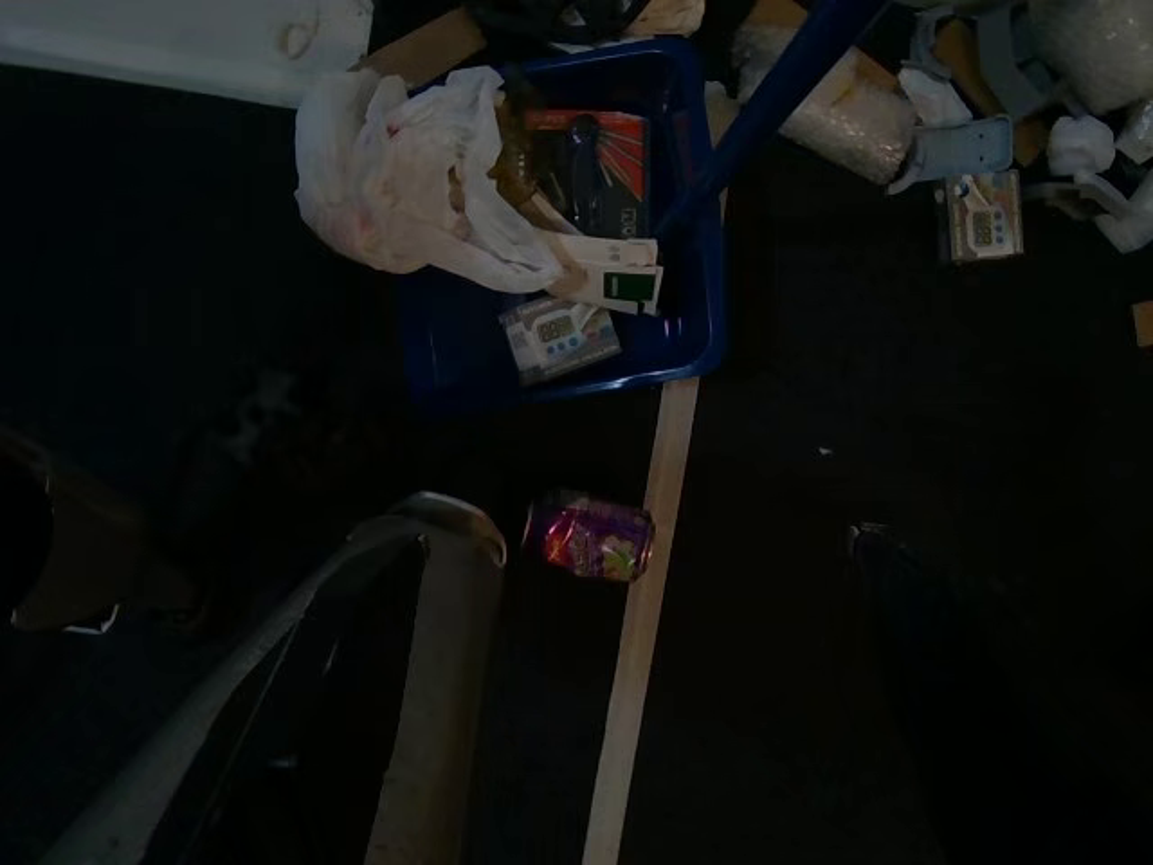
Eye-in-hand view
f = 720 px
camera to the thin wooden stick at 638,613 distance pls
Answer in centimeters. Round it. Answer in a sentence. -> Measured from the camera, the thin wooden stick at 638,613 is 64 cm away.
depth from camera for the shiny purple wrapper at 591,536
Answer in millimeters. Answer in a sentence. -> The distance from the camera to the shiny purple wrapper at 591,536 is 584 mm.
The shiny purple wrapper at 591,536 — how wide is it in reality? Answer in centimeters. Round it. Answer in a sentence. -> The shiny purple wrapper at 591,536 has a width of 6 cm.
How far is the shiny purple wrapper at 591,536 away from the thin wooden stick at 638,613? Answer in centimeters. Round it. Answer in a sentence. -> The vector from the shiny purple wrapper at 591,536 to the thin wooden stick at 638,613 has a length of 10 cm.
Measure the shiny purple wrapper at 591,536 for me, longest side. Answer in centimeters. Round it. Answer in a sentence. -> Physically, the shiny purple wrapper at 591,536 is about 10 cm in length.
